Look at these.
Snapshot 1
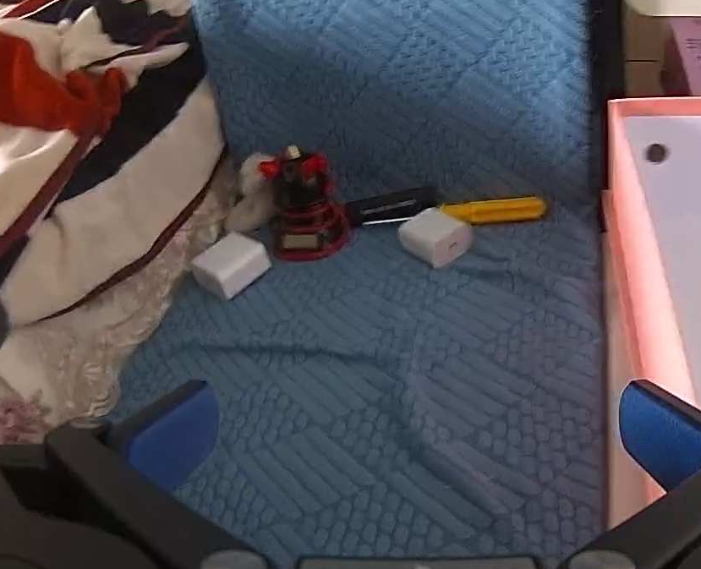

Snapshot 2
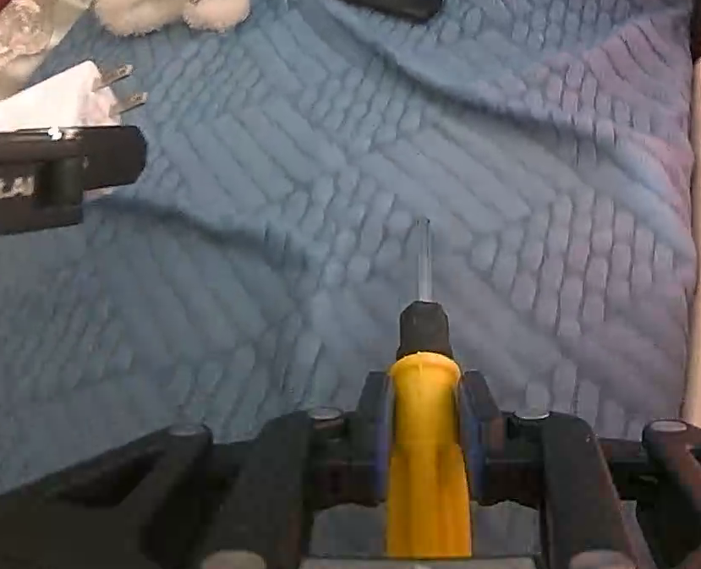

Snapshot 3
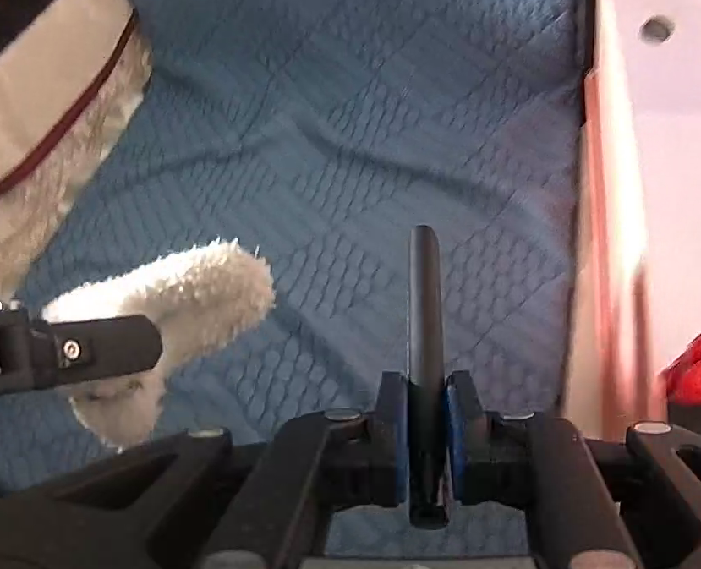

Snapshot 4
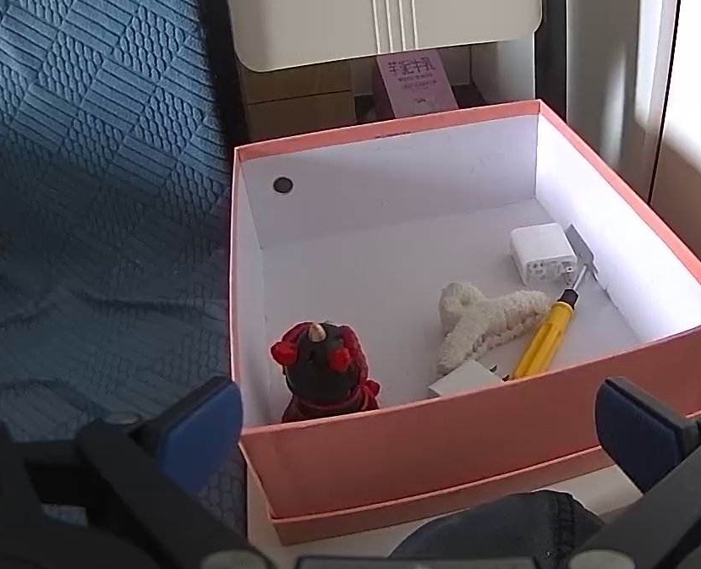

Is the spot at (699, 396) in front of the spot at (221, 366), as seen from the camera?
yes
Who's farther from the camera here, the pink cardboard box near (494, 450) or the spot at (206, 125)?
spot at (206, 125)
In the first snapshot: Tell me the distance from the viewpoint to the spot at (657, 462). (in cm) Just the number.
10.2
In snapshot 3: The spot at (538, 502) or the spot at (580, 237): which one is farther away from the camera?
spot at (580, 237)
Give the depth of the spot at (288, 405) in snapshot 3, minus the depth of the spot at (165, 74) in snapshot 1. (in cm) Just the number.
-22.0
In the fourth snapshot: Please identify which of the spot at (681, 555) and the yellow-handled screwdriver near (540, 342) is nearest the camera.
spot at (681, 555)
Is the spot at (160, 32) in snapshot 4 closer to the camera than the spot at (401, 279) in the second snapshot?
no
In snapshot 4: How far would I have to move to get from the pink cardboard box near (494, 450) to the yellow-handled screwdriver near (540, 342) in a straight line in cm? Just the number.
14.3
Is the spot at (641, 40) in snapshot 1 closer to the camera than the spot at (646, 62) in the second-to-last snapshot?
no
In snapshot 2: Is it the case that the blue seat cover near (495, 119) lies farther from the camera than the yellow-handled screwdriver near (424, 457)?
yes
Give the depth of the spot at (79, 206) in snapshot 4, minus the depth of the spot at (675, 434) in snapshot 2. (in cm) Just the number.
51.3
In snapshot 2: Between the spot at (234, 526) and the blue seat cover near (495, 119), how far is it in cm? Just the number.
21.5
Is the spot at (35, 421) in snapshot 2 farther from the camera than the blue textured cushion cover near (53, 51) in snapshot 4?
no
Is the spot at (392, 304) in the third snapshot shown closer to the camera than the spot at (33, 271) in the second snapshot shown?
no
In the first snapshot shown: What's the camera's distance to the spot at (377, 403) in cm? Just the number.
41.2
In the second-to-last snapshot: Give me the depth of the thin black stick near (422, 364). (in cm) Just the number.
12.6
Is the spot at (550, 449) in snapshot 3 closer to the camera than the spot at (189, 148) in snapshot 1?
yes
